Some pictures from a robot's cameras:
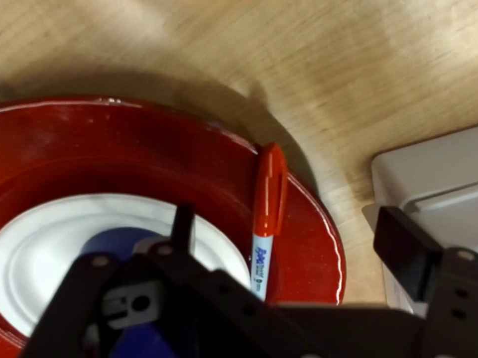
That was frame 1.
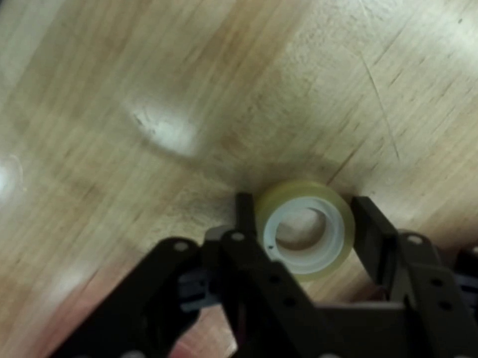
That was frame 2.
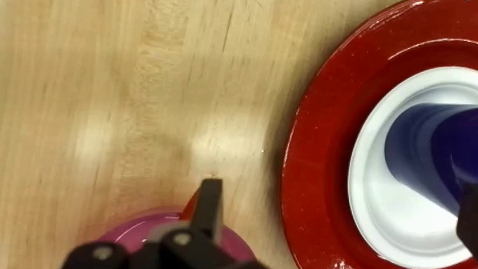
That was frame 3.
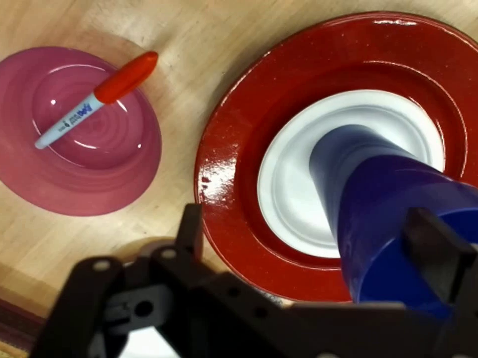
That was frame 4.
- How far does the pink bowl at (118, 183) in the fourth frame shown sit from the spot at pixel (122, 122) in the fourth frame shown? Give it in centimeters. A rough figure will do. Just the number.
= 5
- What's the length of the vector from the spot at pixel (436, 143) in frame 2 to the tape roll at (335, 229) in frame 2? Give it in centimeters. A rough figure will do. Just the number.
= 6
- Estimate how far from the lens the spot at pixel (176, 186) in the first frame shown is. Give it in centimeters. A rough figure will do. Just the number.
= 18
